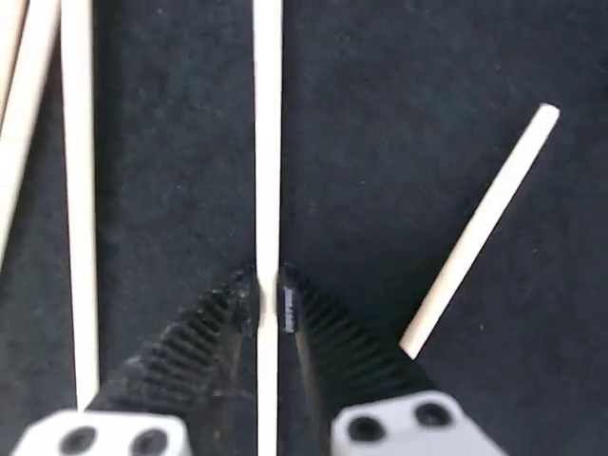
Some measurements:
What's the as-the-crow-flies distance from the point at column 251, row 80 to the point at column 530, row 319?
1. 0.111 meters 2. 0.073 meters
1.
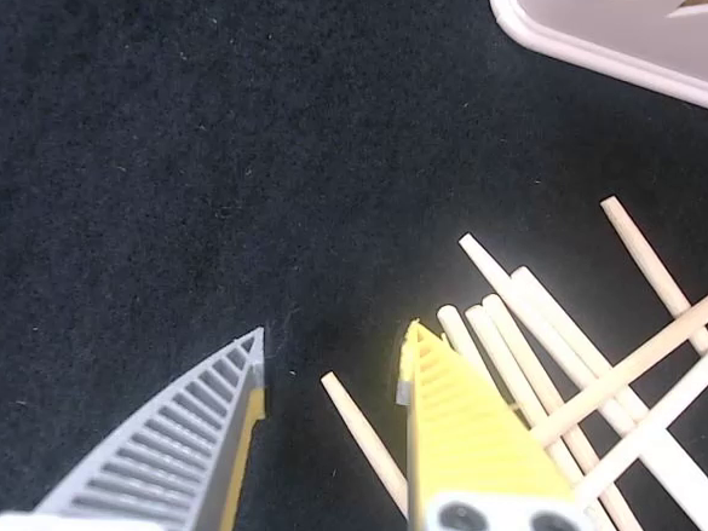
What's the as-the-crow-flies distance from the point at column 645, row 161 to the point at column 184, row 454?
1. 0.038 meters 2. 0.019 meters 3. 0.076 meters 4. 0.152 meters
4.
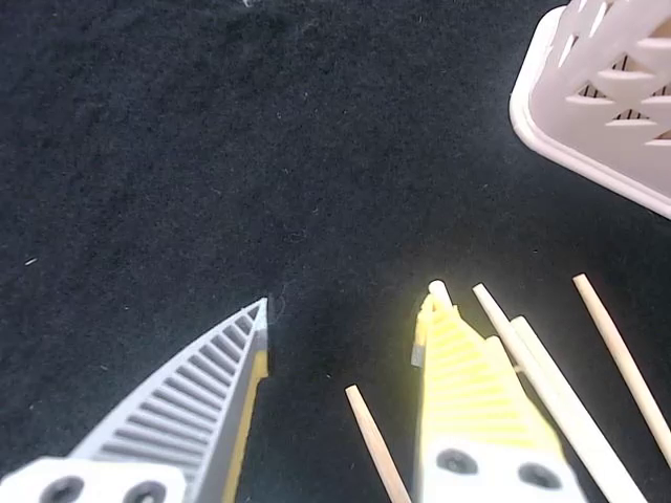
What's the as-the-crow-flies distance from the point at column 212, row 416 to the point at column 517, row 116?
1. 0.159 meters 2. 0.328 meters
1.
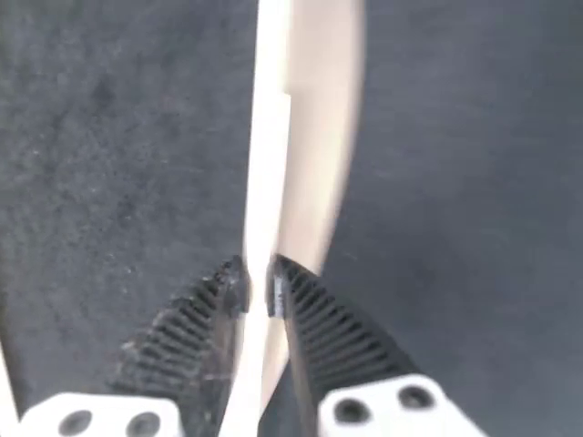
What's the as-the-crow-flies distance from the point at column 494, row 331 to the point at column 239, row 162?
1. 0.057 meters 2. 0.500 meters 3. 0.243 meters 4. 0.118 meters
4.
